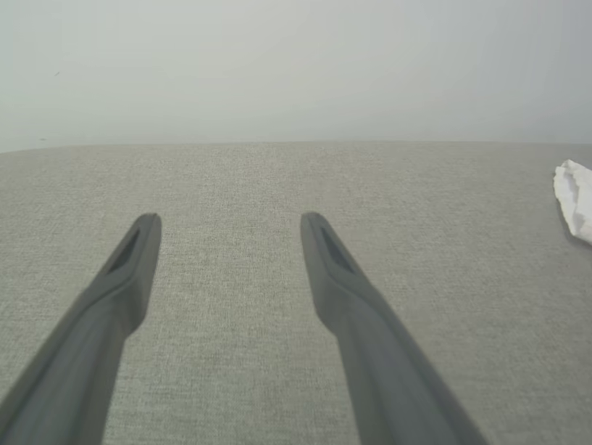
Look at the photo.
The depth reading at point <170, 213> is 27.7 cm.
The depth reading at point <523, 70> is 55.5 cm.
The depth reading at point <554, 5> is 50.3 cm.
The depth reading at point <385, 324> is 7.3 cm.
